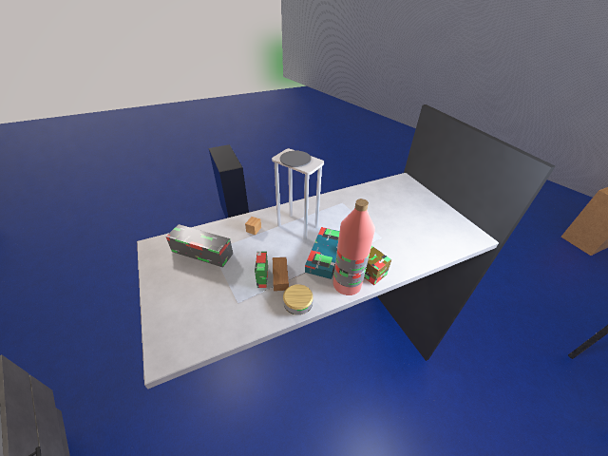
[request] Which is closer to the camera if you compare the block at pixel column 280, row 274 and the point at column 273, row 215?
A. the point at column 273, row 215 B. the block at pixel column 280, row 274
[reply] B. the block at pixel column 280, row 274
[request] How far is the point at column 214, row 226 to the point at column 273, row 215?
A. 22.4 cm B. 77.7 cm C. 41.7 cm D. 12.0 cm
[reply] A. 22.4 cm
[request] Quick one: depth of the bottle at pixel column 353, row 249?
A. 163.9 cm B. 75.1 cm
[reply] B. 75.1 cm
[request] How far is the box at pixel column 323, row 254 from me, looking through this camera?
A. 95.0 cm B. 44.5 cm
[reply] A. 95.0 cm
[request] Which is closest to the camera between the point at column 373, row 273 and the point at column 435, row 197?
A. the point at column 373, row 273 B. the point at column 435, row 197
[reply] A. the point at column 373, row 273
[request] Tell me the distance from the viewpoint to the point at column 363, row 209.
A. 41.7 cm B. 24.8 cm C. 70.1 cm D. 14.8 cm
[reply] C. 70.1 cm
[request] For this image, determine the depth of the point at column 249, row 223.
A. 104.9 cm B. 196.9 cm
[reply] A. 104.9 cm
